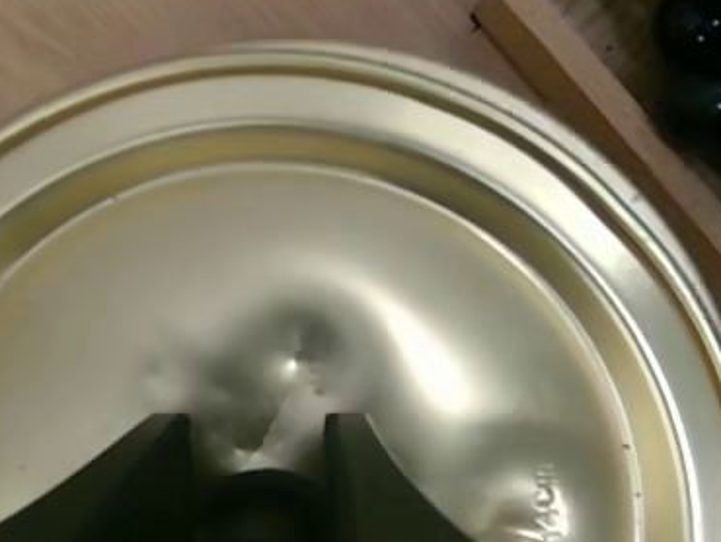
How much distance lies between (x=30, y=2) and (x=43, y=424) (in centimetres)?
12.1

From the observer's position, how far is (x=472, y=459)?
13.8 cm

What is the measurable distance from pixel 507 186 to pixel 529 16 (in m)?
0.065

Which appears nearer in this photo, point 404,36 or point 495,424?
point 495,424

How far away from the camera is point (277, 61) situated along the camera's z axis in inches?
5.12

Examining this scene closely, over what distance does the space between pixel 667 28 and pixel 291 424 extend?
12.4 cm

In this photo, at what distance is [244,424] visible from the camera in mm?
139

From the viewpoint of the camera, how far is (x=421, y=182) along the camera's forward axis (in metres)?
0.136

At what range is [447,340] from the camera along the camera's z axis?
13.8 cm

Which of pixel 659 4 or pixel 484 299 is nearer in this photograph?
pixel 484 299

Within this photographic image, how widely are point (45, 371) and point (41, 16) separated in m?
0.110

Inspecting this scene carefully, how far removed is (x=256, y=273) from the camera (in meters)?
0.138

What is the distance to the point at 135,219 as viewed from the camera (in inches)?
5.39

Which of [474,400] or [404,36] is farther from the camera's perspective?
[404,36]

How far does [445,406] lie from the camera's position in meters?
0.138

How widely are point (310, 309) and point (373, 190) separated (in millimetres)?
24

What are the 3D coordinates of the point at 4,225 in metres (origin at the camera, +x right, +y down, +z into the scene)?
(-0.064, -0.008, 0.133)

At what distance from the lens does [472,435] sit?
13.8 centimetres

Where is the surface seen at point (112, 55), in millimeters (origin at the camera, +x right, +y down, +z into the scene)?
(-67, -58, 200)

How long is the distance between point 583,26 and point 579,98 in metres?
0.024

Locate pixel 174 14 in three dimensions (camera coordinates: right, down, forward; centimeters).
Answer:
(-5.0, -6.9, 20.0)
